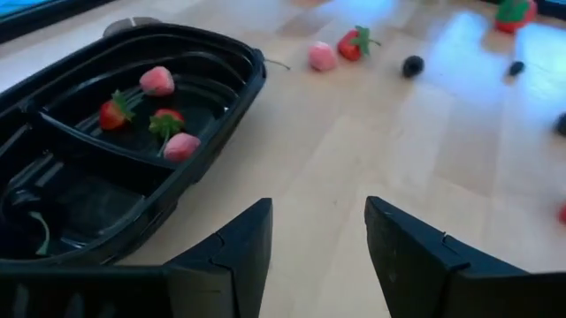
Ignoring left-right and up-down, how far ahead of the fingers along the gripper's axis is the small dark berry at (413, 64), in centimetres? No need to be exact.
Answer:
Close to 24 cm.
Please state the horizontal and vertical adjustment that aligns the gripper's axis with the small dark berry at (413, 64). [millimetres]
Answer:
It's 131 mm right and 49 mm up in the gripper's frame.
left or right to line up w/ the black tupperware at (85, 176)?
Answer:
Confirmed: left.
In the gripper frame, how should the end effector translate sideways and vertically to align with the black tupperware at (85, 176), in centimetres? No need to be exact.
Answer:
It's 16 cm left and 3 cm down.
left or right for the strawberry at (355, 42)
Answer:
Hmm, right.
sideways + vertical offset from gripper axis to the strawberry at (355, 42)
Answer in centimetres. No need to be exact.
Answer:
The alignment correction needed for the strawberry at (355, 42) in the gripper frame is 7 cm right and 7 cm up.
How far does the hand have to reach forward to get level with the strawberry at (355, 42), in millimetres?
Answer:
About 260 mm, forward only.
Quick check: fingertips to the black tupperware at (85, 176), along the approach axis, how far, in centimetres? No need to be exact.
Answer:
Approximately 10 cm.
